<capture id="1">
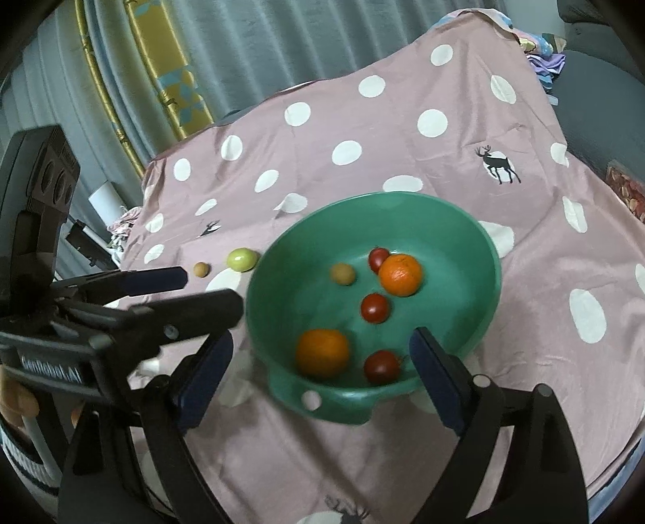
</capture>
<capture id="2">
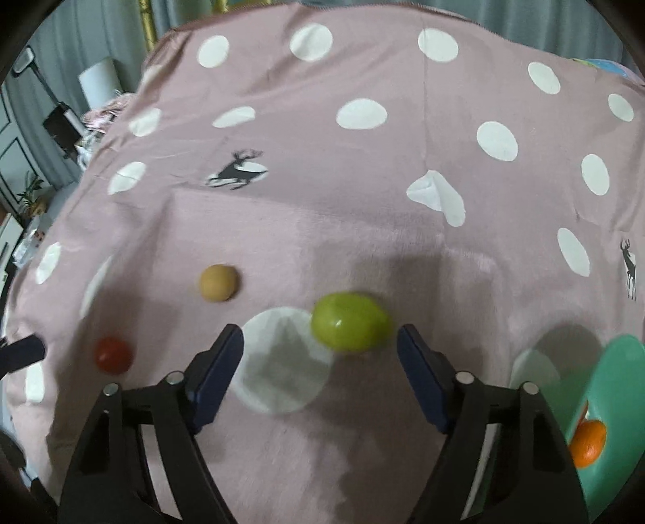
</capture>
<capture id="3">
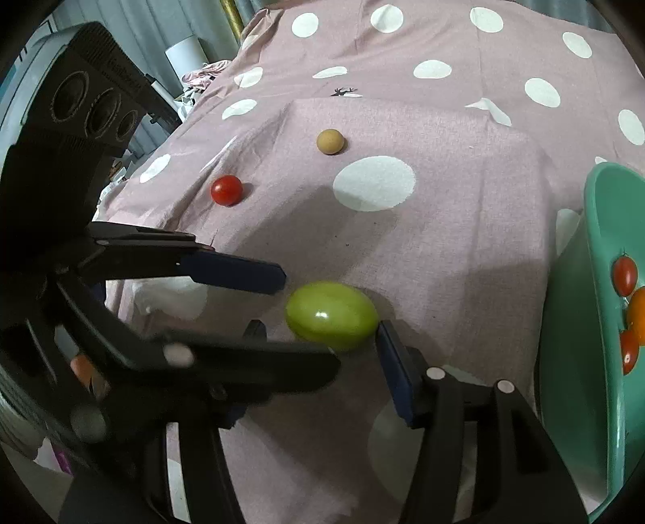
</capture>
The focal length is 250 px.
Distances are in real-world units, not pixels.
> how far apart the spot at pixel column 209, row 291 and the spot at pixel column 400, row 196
~6.5 inches
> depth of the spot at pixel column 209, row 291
~6.9 inches
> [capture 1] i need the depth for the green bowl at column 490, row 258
~6.0 inches
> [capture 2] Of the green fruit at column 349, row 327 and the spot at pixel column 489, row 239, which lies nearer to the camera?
the green fruit at column 349, row 327
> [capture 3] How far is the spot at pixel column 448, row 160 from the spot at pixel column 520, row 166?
~2.6 inches
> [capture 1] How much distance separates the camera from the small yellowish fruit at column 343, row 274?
~10.6 inches
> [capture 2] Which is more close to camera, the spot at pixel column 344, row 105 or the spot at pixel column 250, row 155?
the spot at pixel column 250, row 155
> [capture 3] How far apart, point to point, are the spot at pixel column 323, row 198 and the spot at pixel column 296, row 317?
~4.6 inches
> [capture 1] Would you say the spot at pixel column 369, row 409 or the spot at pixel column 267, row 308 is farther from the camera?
the spot at pixel column 267, row 308
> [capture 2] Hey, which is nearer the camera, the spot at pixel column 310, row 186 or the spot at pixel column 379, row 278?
the spot at pixel column 379, row 278
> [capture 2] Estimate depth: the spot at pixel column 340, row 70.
~11.7 inches
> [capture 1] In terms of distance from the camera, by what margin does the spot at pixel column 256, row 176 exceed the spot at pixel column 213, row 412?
~16.4 inches
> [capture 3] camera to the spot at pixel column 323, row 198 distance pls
~7.8 inches
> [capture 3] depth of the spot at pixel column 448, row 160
~7.2 inches
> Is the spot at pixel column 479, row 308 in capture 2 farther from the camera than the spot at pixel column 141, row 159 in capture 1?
no
